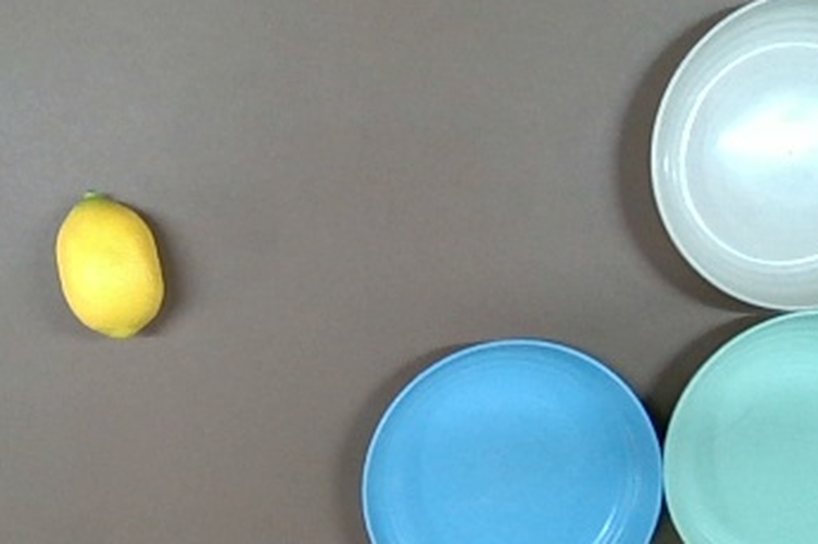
Which is smaller in the real world: the lemon or the blue plate @ 510,495?
A: the lemon B: the blue plate
=> A
Is the lemon sitting left or right of the blue plate @ 510,495 in the photo?
A: right B: left
=> B
Using the blue plate @ 510,495 as the origin, is the lemon up or down along the image's vertical axis?
A: up B: down
=> A
